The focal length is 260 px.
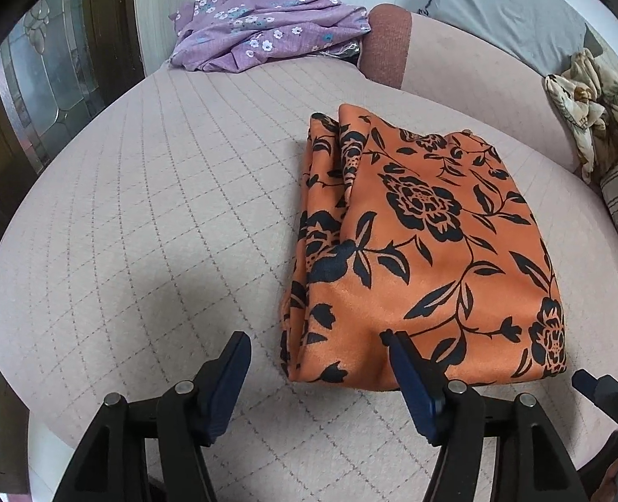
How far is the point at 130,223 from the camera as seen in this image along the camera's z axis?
201 mm

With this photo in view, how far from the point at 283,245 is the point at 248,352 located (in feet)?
0.343

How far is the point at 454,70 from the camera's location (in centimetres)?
42.3

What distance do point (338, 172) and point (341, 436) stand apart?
0.613ft

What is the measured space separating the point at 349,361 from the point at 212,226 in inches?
6.00

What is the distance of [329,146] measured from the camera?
0.212 m

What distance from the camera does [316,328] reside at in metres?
0.117

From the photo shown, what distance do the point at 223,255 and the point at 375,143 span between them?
0.163 m

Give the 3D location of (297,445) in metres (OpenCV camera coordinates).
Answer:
(-0.008, 0.114, 0.122)

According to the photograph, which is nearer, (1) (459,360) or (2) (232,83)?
(1) (459,360)

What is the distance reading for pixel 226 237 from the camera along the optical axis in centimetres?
20.0

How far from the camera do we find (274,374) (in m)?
0.146

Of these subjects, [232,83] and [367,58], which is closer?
[232,83]

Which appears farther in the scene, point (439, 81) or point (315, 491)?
point (439, 81)

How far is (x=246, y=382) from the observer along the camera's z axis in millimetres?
141

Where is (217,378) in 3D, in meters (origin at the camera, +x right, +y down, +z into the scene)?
(-0.032, 0.043, 0.077)

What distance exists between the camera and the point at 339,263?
0.454 feet
